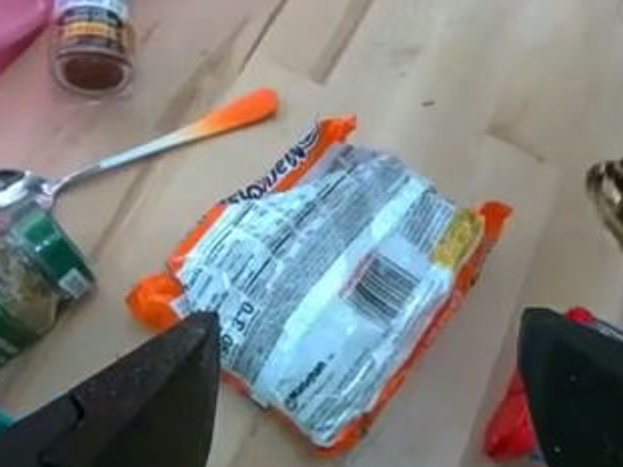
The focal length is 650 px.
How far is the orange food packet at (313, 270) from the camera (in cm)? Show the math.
Actual size ≈ 12.3 cm
Opposite edges: (232, 384), (396, 156)
Size in the image = √((396 - 232)² + (384 - 156)²) = 281 px
Distance = focal length · actual size / size in the image = 650 · 12.3 / 281 = 28.5 cm
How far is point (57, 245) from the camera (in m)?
0.257
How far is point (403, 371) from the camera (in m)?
0.257
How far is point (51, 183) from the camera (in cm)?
31.0
